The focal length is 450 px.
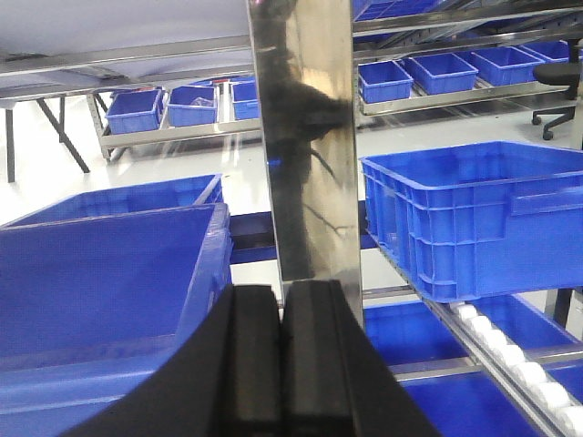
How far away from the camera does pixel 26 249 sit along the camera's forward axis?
53.1cm

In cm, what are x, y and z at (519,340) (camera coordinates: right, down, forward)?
(50.0, 29.9, 95.0)

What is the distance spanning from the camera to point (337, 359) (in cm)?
8.7

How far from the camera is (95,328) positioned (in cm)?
55.4

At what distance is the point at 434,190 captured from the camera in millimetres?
555

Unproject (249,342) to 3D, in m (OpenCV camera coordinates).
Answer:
(-0.007, 0.030, 0.095)

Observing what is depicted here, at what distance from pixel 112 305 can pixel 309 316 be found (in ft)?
1.60

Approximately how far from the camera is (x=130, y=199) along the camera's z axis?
931 mm

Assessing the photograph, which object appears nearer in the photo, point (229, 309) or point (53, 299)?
point (229, 309)

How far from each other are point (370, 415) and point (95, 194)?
94.9 centimetres

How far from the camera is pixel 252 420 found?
3.06 inches

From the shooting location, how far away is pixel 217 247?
0.38 m

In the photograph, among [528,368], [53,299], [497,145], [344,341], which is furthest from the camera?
[497,145]

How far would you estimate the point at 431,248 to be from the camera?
0.58 m

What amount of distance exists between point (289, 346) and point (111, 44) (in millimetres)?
382

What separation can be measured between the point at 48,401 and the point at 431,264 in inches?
18.65

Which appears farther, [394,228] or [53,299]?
[394,228]

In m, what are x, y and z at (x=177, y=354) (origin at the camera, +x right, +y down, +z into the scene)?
(-0.020, 0.030, 0.085)

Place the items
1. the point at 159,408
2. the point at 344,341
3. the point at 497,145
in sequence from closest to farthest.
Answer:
the point at 159,408 < the point at 344,341 < the point at 497,145

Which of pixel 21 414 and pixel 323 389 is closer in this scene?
pixel 323 389

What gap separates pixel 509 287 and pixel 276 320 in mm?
577

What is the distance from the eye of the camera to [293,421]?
0.08m
